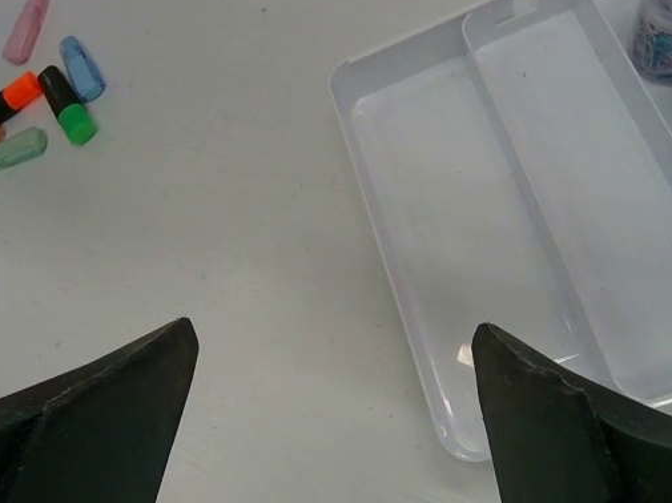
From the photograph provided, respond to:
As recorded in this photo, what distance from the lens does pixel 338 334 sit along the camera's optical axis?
345 millimetres

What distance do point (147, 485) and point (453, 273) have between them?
0.246 m

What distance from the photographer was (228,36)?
0.470 m

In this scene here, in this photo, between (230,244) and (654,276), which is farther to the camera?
(230,244)

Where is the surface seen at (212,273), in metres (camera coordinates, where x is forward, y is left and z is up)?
(0.395, 0.093, -0.017)

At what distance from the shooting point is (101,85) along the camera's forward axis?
1.635 ft

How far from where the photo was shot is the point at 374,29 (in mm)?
418

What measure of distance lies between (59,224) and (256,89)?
210mm

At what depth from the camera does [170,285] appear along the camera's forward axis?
0.404 metres

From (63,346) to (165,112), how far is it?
215 mm

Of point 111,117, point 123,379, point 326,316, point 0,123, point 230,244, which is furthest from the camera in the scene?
point 0,123

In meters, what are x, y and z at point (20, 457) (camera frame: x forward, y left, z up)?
(0.074, 0.045, -0.029)

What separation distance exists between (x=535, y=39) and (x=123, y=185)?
0.347 meters

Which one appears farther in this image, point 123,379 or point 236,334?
point 236,334

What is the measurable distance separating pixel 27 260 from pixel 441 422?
0.383 meters

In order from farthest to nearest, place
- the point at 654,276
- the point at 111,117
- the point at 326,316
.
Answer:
the point at 111,117 > the point at 326,316 > the point at 654,276

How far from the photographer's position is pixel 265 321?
1.202 feet

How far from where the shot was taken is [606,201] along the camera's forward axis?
31.1 cm

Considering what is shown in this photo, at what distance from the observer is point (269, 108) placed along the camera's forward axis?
1.403ft

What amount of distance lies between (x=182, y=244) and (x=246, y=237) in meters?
0.056

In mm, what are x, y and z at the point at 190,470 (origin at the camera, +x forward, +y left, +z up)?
(349, 98, -149)

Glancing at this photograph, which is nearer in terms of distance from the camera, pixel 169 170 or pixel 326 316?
pixel 326 316

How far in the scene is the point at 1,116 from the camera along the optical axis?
0.529 m
